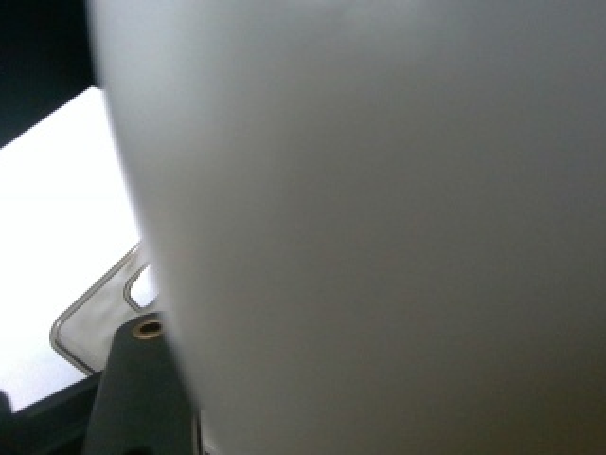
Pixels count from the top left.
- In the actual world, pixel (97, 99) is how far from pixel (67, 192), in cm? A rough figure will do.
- Around 12 cm.
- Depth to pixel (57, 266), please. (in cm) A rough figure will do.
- Around 30 cm.
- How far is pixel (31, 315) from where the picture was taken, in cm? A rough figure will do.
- Around 28 cm.
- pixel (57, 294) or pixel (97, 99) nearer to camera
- Pixel (57, 294).
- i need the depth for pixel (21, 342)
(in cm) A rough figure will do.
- Around 27 cm.
